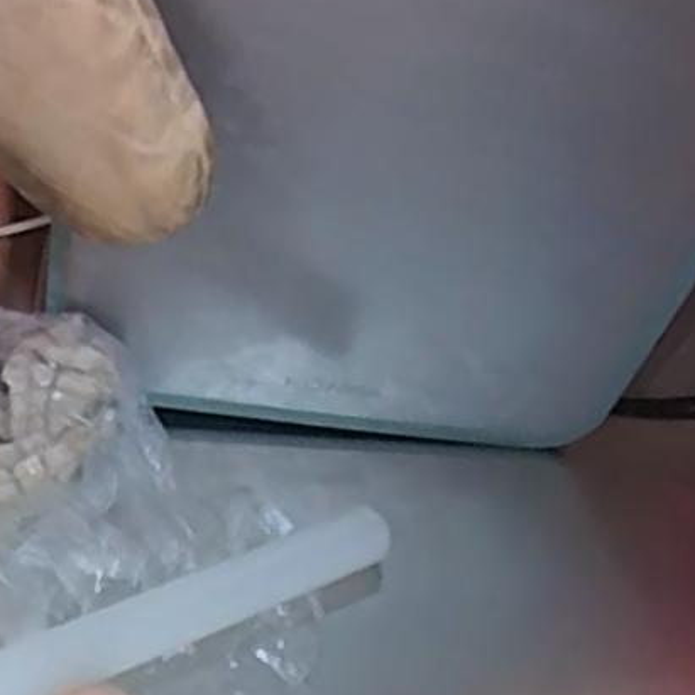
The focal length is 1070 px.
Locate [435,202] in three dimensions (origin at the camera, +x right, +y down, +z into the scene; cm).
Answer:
(3.7, -6.3, 46.3)

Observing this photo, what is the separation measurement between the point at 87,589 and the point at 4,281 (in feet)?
0.541

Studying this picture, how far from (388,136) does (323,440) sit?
197 millimetres

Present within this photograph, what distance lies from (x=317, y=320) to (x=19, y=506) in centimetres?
16.2

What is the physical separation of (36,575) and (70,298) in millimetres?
125

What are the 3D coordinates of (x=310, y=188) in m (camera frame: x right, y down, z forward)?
(-0.016, -0.068, 0.452)

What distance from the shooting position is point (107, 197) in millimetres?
367

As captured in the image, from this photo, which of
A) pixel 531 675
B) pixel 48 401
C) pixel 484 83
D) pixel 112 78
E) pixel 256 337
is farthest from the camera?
pixel 531 675

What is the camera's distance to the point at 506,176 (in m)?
0.456

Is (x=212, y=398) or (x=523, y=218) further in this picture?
(x=212, y=398)

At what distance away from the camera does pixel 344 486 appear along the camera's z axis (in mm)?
589

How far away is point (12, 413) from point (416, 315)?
0.192 meters

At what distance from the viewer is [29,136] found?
14.12 inches

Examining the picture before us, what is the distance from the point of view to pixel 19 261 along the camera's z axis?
52.5 cm

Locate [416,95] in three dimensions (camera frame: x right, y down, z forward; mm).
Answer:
(27, -100, 423)

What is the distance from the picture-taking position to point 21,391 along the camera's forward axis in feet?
1.543

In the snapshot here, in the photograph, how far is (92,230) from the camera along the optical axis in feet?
1.248

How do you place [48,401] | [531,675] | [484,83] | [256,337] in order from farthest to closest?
[531,675] > [256,337] > [48,401] > [484,83]

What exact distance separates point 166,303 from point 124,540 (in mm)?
110

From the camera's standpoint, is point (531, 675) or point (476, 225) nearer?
point (476, 225)

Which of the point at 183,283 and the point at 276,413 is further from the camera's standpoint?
the point at 276,413

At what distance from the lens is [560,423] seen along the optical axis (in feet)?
1.851

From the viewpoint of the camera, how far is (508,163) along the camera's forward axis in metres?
0.451
